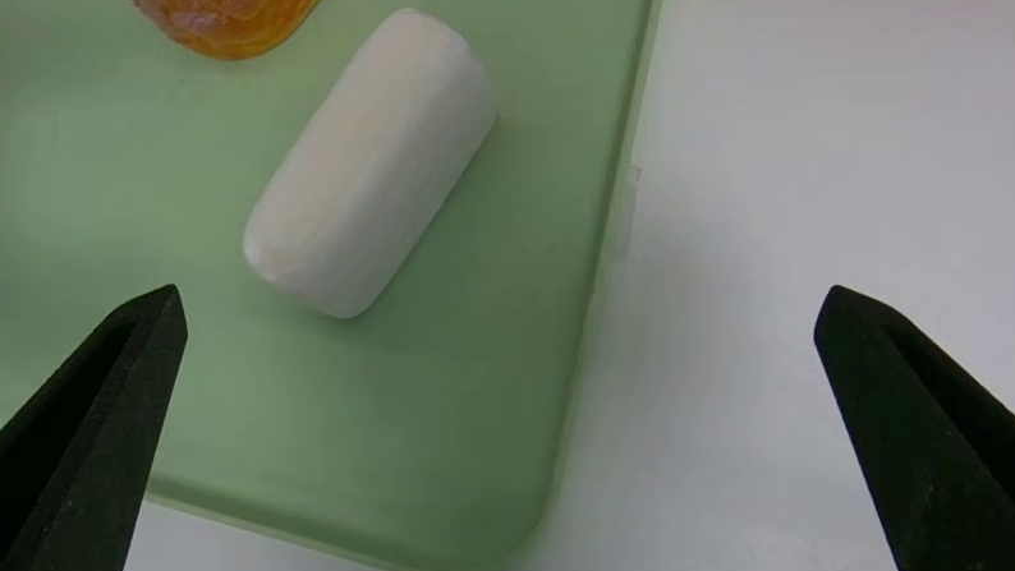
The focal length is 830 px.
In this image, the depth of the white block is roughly 22.3 centimeters.
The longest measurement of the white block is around 8.3 centimeters.
